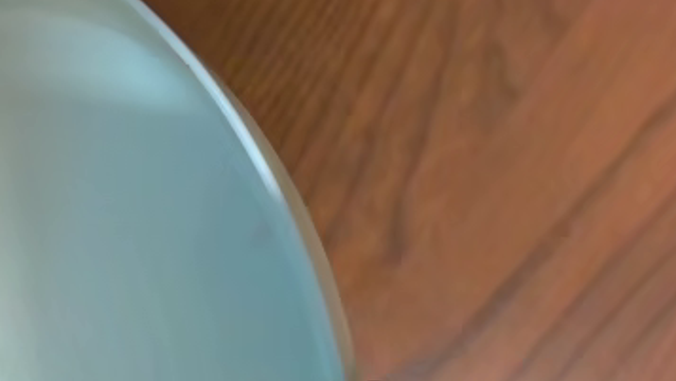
**How far does the camera sit from pixel x=550, y=201, in cm? No need to be exact. Use a full sentence.**
Seen from the camera, pixel x=550, y=201 lies at a depth of 23 centimetres.

**Can you estimate how far pixel x=495, y=55 is from pixel x=423, y=247, in cm? No need to be exact. Use a full sentence.**
As the crow flies, pixel x=423, y=247 to pixel x=495, y=55 is 8 centimetres.

**How much distance separates the camera from pixel x=495, y=55, in cm? No need to be exact. Use a full sentence.**
The camera is separated from pixel x=495, y=55 by 23 centimetres.

**How far does pixel x=622, y=93 lie from the point of view of this shot, in cm? No need to be exact. Use a full sentence.**
Pixel x=622, y=93 appears at a camera distance of 24 centimetres.

